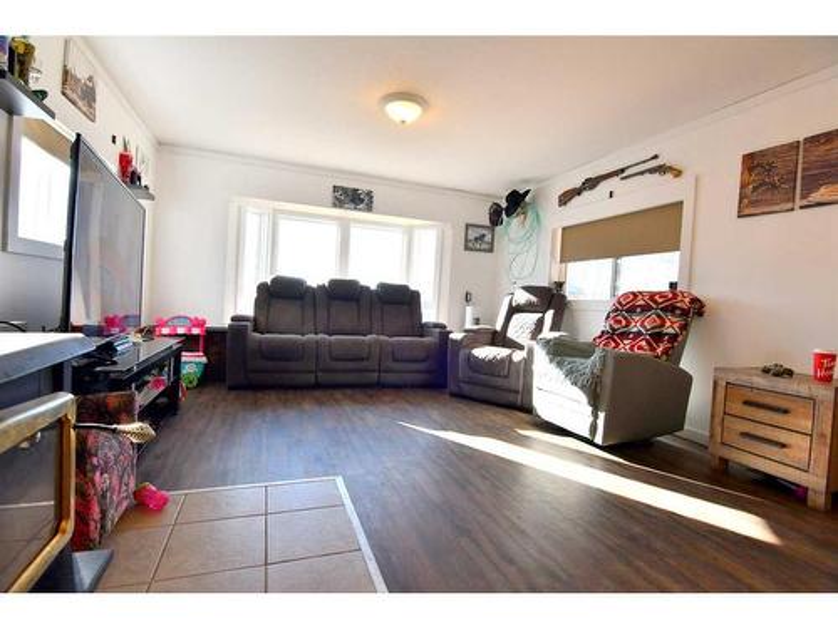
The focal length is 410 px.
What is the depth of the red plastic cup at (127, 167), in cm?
272.7
